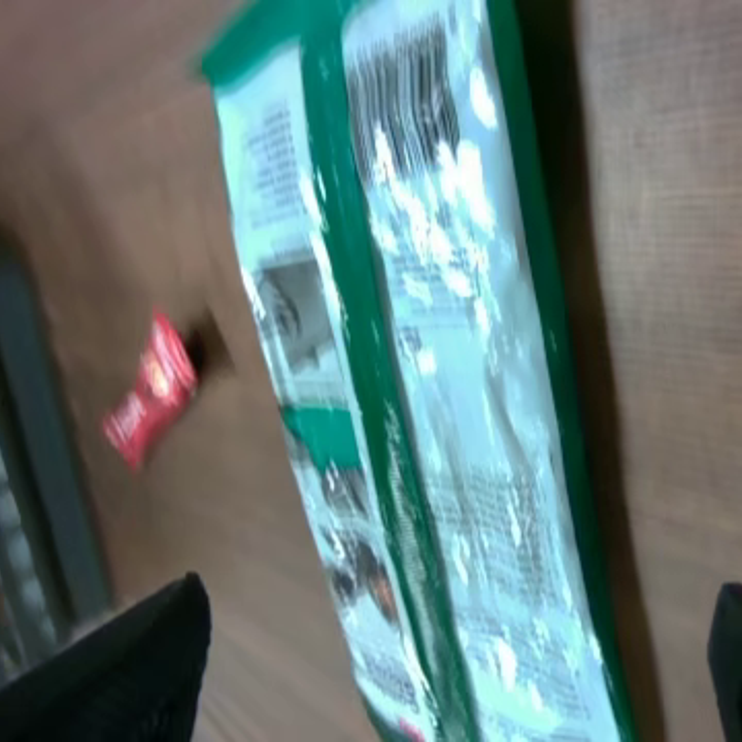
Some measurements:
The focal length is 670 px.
Prompt: Is the green packet located at (372, 95) situated within 7 cm of the tips of the gripper's fingers, straight-line? Return JSON.
Response: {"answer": false}

Prompt: To end up at the green packet located at (372, 95), does the red-and-white packet located at (157, 400) have to move farther from the camera or closer to it? Return JSON.
Response: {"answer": "closer"}

Prompt: Horizontal direction for moving the green packet located at (372, 95) to the red-and-white packet located at (157, 400)? (left/right)
Return JSON.
Response: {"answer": "left"}

Prompt: Considering only the image's vertical axis, to reach the green packet located at (372, 95), which way does the red-and-white packet located at (157, 400) need to move? Return JSON.
Response: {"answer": "up"}

